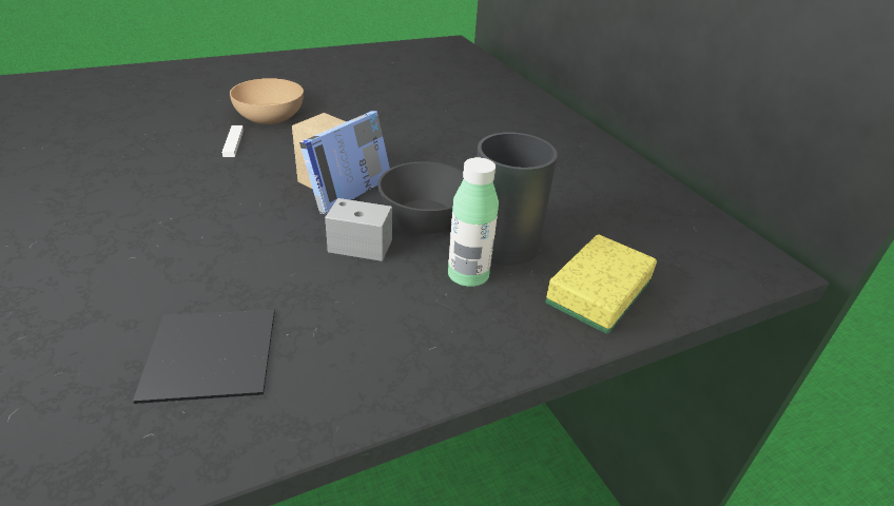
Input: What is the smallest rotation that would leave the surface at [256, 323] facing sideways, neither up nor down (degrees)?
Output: 90°.
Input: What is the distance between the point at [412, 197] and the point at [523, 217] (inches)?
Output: 7 in.
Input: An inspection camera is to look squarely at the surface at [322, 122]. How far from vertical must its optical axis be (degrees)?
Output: 0°.
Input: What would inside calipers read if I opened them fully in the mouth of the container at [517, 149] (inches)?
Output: 3 in.
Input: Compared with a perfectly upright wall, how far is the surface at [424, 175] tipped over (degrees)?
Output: 24°.
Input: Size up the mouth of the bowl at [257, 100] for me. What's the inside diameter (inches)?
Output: 4 in.
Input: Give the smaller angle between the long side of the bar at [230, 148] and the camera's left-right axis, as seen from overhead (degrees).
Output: 83°.
